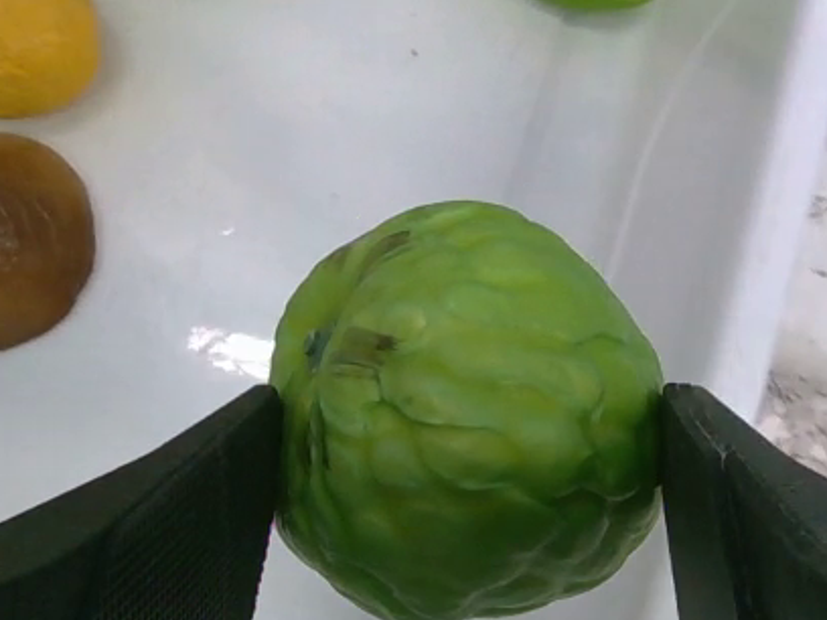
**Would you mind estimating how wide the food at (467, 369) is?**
2.2 in

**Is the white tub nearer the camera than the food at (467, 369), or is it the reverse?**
the food

